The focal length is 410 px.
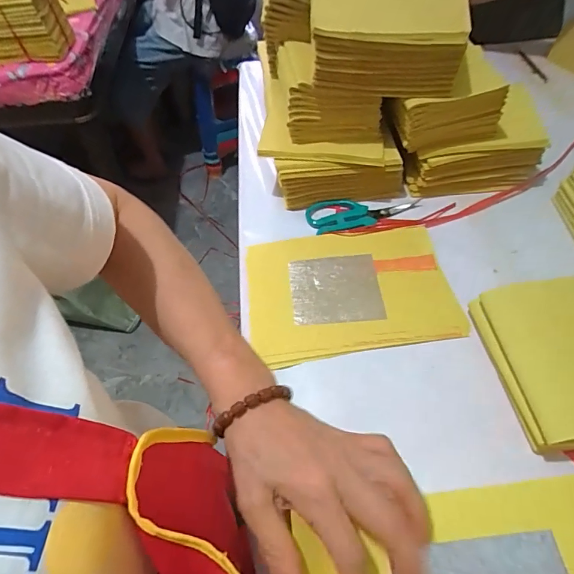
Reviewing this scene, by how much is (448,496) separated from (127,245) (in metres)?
0.285

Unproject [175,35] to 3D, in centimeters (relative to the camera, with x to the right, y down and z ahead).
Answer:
(-39.7, -89.6, 146.9)

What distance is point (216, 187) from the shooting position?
2.006 m

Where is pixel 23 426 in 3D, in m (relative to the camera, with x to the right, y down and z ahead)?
(-0.082, 0.043, 0.128)

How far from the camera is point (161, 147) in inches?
80.58

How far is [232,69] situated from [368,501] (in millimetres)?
1690

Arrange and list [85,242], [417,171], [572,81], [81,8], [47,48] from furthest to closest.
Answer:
[81,8], [47,48], [572,81], [417,171], [85,242]

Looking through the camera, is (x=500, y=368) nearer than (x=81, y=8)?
Yes

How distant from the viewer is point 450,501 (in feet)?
0.899

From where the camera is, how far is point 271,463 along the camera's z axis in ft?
0.768

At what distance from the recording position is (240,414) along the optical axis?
0.258 metres

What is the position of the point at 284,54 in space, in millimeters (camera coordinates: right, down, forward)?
(-4, -324, 575)

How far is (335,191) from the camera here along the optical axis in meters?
0.561

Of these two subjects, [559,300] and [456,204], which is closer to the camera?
[559,300]

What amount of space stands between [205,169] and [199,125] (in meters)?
0.206

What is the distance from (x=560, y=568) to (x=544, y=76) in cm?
81.5

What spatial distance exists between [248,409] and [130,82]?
1774mm

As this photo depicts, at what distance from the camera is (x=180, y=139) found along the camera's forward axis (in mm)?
1984

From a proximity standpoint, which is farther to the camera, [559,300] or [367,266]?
[367,266]

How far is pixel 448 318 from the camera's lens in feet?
1.510

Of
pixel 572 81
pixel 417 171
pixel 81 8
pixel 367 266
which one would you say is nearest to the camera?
pixel 367 266

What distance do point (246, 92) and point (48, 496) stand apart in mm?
752

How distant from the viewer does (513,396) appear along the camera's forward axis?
409 millimetres
